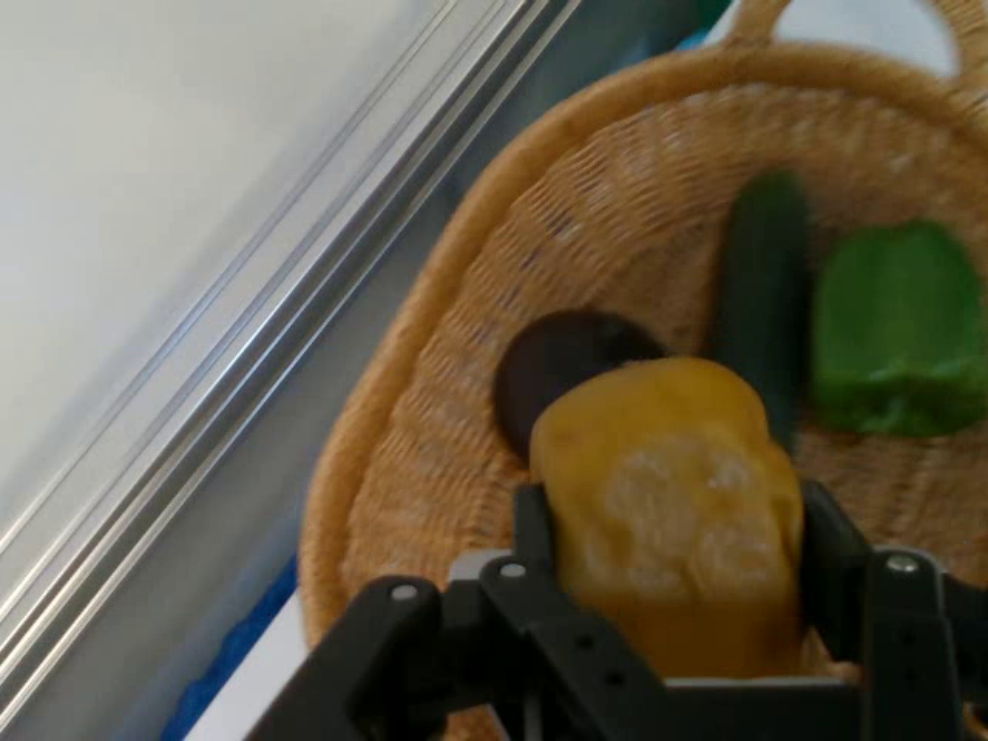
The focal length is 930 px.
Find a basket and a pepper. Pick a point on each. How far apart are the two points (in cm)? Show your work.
Basket: at (416, 463), depth: about 42.6 cm
Pepper: at (676, 510), depth: about 16.0 cm
Offset across the image: about 7.0 cm
Depth offset = 42.6 - 16.0 = 26.6 cm
Straight-line distance = sqrt(offset across the image^2 + depth offset^2) = sqrt(7.0^2 + 26.6^2) = 27.5 cm
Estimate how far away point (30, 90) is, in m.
0.534
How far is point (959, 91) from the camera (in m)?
0.373
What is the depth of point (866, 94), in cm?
40.5
